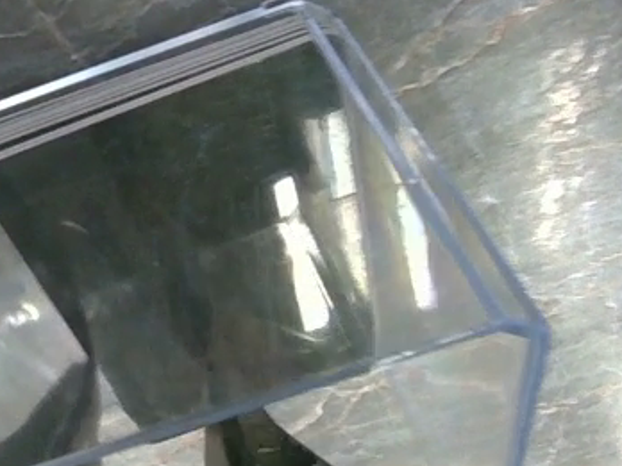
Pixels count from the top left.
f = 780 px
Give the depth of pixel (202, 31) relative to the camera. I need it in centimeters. About 11.3 cm.
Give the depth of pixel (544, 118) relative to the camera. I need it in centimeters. About 15.0 cm.
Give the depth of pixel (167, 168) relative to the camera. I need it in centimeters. About 11.5 cm.
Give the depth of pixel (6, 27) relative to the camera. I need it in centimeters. About 10.3 cm.
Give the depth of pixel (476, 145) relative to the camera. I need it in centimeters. About 15.0 cm.
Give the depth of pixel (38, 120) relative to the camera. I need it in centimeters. About 11.1 cm.
